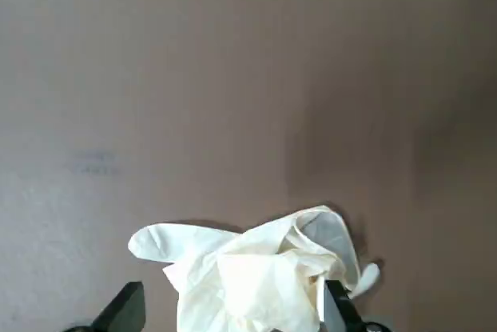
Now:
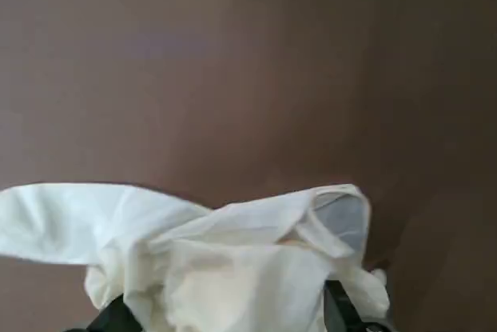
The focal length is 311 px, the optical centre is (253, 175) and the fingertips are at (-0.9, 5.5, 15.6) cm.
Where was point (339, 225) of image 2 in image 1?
[327, 233]
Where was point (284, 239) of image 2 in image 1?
[284, 249]
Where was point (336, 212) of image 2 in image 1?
[321, 224]
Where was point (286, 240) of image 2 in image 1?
[286, 249]
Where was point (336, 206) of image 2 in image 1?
[319, 220]
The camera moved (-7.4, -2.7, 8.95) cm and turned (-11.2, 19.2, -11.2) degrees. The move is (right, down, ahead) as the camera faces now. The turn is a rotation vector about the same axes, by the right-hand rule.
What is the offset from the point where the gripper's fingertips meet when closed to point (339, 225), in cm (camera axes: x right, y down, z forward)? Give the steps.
Same point in image 1: (327, 233)
Lens distortion: small
Without the rotation = (327, 233) rotated by (11.2, -19.2, 11.2) degrees = (215, 174)
Disparity in x = 215 - 339 = -124 px
Pixels from centre = 215 - 253 = -38 px
Depth = (focal length * move right - pixels from centre * move ahead) / disparity = (311 * (-7.4) - (-38) * 8.95) / (-124) = (-2301.4 - (-340.1)) / (-124) = -1961.3 / (-124) = 15.8 cm
Right of the camera = (x - centre x) * depth / focal length = (339 - 253) * 15.8 / 311 = 4.4 cm
Down from the camera = (y - centre y) * depth / focal length = (225 - 175) * 15.8 / 311 = 2.5 cm
From the fingertips = (right, down, depth) - fingertips = (4.4, 2.5, 15.8) - (-0.9, 5.5, 15.6) = (5.3, -3.0, 0.2) cm
Would closing now pinch that exact spot? no
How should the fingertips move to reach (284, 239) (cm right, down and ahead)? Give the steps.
Same point in image 1: (284, 249)
Lens distortion: small
Without the rotation = (284, 249) rotated by (11.2, -19.2, 11.2) degrees = (170, 182)
Disparity in x = 170 - 284 = -114 px
Pixels from centre = 170 - 253 = -83 px
Depth = (focal length * move right - pixels from centre * move ahead) / disparity = (311 * (-7.4) - (-83) * 8.95) / (-114) = (-2301.4 - (-742.85)) / (-114) = -1558.55 / (-114) = 13.7 cm
Right of the camera = (x - centre x) * depth / focal length = (284 - 253) * 13.7 / 311 = 1.4 cm
Down from the camera = (y - centre y) * depth / focal length = (239 - 175) * 13.7 / 311 = 2.8 cm
From the fingertips = (right, down, depth) - fingertips = (1.4, 2.8, 13.7) - (-0.9, 5.5, 15.6) = (2.3, -2.7, -1.9) cm
Would closing now pinch that exact spot? no
